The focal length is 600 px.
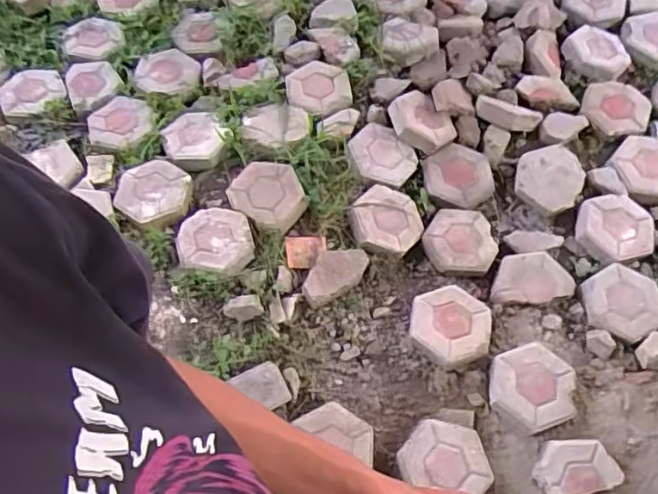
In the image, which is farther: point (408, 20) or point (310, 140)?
point (408, 20)

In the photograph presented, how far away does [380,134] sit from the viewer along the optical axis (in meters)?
1.738

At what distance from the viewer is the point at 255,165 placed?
5.332ft

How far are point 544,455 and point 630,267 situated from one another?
1.910 feet

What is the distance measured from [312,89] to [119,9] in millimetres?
660

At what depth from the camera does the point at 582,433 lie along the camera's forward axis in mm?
1479

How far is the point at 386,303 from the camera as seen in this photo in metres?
1.583

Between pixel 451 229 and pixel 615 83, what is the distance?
74.5 cm

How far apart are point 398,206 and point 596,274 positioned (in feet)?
1.822

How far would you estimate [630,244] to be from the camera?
1.669m

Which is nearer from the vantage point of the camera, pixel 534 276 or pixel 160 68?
pixel 534 276

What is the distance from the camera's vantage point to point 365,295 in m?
1.575

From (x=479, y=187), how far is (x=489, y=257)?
23.2 cm

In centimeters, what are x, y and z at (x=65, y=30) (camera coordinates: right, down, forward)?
(-79.8, -65.6, 179.2)

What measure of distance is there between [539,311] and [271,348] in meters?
0.712

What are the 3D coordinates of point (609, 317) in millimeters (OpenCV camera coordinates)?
(721, 180, 1571)

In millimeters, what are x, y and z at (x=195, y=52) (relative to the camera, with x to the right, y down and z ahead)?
(-407, -591, 1816)

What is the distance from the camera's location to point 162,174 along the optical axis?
1605mm

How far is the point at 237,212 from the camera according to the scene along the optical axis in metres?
1.562

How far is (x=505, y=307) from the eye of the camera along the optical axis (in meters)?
1.590

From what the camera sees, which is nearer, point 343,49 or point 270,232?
point 270,232

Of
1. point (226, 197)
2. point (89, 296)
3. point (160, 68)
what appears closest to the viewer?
point (89, 296)

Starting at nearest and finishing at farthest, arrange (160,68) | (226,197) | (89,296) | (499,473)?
(89,296), (499,473), (226,197), (160,68)
